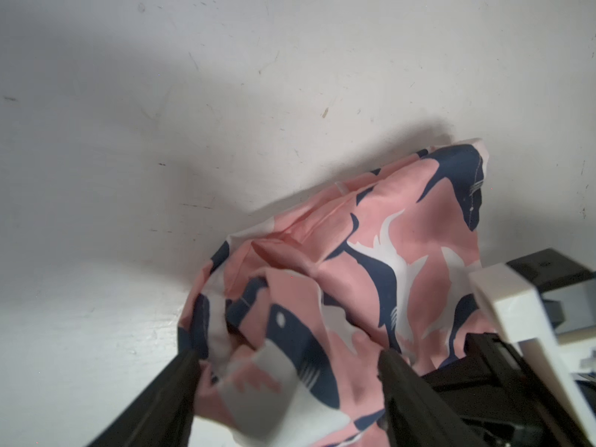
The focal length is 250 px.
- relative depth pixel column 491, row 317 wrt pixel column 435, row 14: -0.079 meters
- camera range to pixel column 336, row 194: 0.173 meters
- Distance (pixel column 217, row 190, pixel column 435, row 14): 0.235 meters
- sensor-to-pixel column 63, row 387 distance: 0.125 meters
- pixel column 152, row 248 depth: 0.137 meters
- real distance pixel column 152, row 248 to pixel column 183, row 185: 0.037 meters
